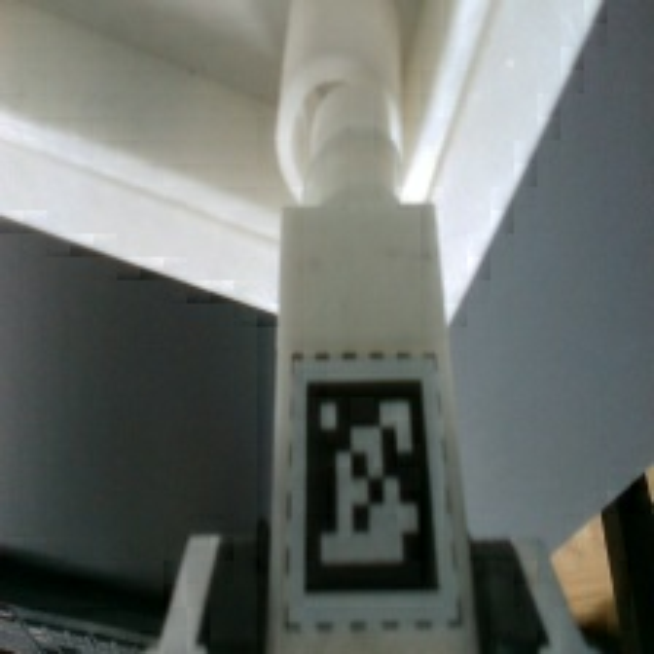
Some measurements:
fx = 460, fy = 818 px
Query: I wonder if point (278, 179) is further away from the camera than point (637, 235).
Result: No
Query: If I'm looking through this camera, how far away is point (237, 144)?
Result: 141mm
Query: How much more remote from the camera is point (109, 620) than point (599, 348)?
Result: 195mm
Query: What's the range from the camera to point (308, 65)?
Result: 117mm
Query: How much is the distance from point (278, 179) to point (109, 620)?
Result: 354mm
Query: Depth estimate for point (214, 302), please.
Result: 204mm
